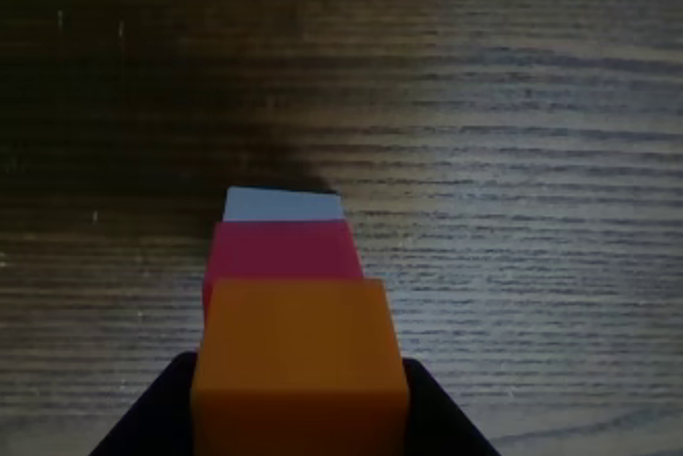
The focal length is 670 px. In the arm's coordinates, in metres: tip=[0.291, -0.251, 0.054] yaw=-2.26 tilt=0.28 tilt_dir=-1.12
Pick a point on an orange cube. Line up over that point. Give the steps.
Orange cube: pixel (298, 355)
Where the gripper would land: (290, 397)
Offset right in the image ≈ 0.001 m
Offset up in the image ≈ 0.013 m
Image right, in the arm's axes = (cos(yaw), sin(yaw)) = (cos(-2.26), sin(-2.26)) = (-0.636, -0.772)
Image up, in the arm's axes = (-sin(yaw), cos(yaw)) = (0.772, -0.636)
Move = offset right * image right + offset up * image up = 0.001 * (-0.636, -0.772) + 0.013 * (0.772, -0.636) = (0.009, -0.009) m
New position = tip + move = (0.291, -0.251) + (0.009, -0.009) = (0.300, -0.260) m
Length of the move = sqrt(0.009^2 + (-0.009)^2) = 0.013 m
Already lined up (within 0.02 m)? 0.013 < 0.02, so yes
